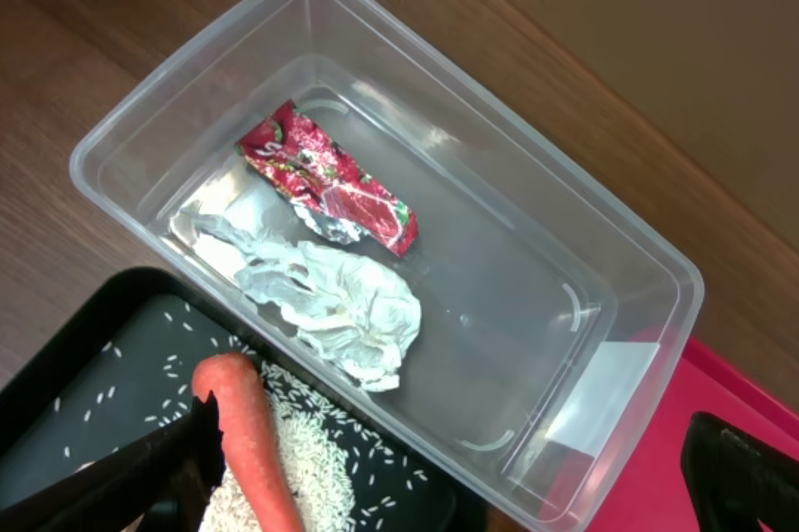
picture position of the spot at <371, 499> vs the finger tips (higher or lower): lower
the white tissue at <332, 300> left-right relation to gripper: left
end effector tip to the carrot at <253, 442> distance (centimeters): 23
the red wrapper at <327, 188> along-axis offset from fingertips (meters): 0.26
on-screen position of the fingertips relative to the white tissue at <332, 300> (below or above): below
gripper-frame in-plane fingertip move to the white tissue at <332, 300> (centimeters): 8 to the left; 8 down
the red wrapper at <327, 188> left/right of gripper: left
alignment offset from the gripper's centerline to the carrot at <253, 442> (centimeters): 12 to the left; 15 down
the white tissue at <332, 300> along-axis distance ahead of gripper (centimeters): 20
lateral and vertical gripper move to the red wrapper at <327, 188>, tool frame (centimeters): 9 to the left; 3 down
